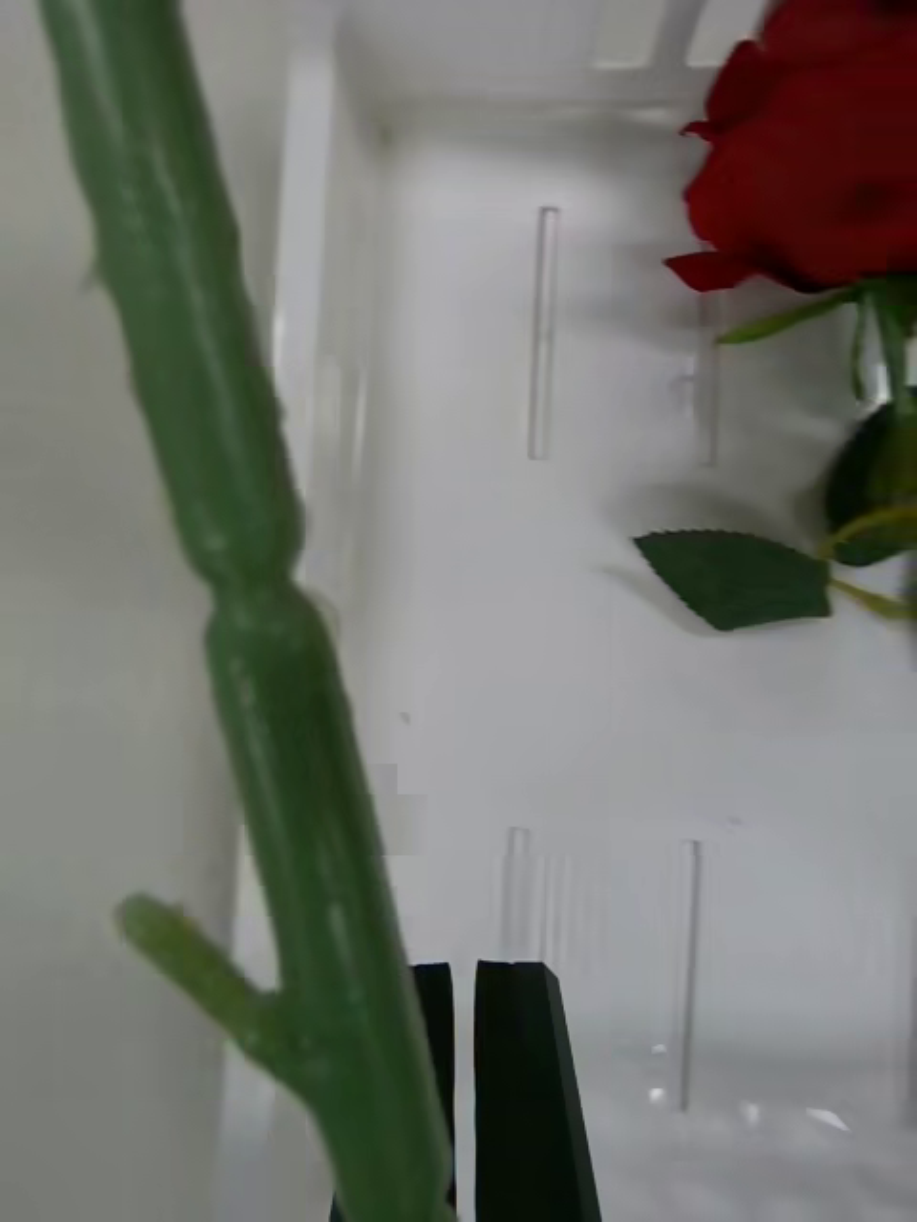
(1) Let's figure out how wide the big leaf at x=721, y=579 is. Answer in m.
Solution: 0.027 m
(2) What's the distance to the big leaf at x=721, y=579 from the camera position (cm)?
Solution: 19.9 cm
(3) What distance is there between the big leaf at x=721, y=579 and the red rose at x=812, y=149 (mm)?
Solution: 99 mm
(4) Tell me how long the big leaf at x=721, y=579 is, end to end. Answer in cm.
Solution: 4.4 cm
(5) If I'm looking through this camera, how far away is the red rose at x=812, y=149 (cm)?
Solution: 15.7 cm
